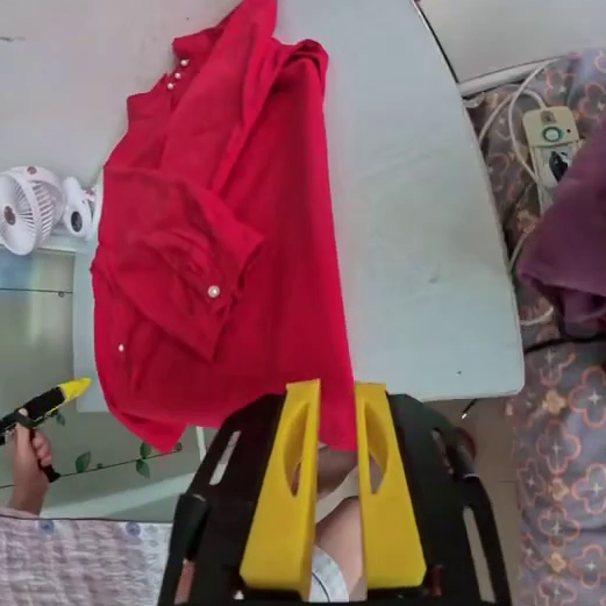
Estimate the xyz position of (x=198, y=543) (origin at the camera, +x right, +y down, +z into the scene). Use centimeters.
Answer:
(-2.6, 5.3, 5.9)

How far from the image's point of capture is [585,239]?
11.5cm

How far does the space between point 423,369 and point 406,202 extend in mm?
109

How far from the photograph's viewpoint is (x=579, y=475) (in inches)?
10.53

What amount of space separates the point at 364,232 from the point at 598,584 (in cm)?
51.5

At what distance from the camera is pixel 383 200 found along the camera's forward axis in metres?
0.22

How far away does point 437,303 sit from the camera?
7.33 inches

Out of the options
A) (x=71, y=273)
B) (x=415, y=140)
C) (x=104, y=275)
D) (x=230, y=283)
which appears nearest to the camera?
(x=415, y=140)

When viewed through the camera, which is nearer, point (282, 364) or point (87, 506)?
point (282, 364)

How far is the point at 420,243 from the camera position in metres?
0.20

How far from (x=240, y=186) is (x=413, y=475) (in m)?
0.31

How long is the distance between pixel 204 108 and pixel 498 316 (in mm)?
423

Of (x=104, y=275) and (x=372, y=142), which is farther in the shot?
(x=104, y=275)

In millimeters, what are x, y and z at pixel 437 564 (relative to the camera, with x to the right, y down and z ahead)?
(27, 51, 47)

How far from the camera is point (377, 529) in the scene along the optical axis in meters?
0.06

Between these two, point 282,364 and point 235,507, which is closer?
point 235,507

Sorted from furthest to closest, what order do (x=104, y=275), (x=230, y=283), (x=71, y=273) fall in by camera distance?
(x=71, y=273) > (x=104, y=275) > (x=230, y=283)

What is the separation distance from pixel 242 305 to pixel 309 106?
18.7 centimetres

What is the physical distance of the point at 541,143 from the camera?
0.34 metres

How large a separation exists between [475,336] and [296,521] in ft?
0.49

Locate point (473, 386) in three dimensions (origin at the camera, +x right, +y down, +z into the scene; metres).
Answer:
(0.096, 0.044, 0.164)

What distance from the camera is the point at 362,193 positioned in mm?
234

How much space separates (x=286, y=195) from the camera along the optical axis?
278mm
